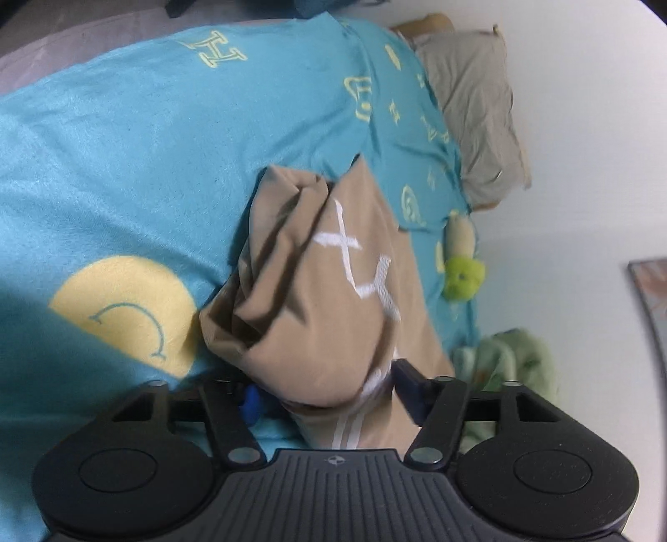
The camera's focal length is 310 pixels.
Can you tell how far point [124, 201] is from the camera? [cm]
10.7 centimetres, roughly.

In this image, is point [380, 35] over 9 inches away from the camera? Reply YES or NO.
YES

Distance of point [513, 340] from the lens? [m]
About 0.615 metres from the camera.

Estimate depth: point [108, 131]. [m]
I'd say 0.101 metres.

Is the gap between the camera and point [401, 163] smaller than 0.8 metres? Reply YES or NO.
YES

